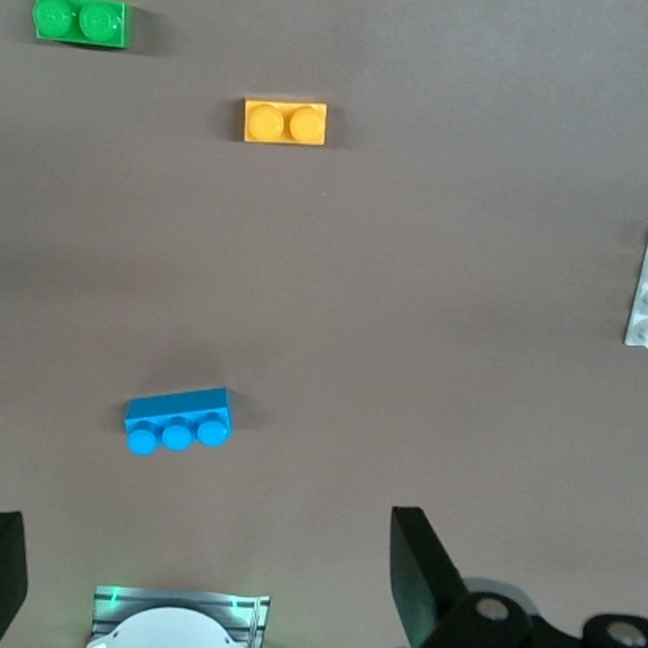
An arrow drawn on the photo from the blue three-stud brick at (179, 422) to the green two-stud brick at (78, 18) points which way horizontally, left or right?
left
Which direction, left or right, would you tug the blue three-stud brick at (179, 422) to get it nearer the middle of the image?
right
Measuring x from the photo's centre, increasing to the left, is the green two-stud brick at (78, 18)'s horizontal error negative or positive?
positive
